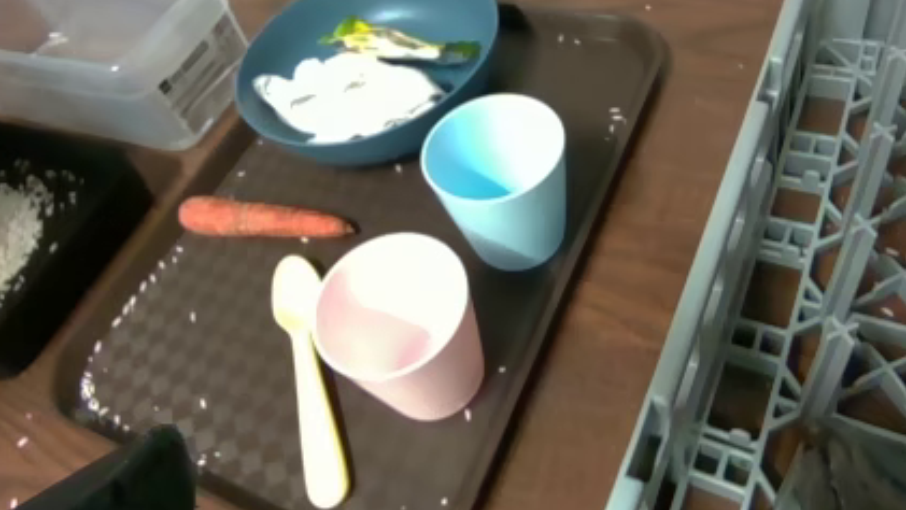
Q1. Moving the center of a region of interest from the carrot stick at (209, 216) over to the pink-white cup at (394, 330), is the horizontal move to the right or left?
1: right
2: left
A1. 1

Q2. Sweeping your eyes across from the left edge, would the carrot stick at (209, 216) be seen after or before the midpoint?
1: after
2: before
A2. 2

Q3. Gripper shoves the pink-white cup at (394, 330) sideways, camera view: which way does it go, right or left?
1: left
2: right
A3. 1

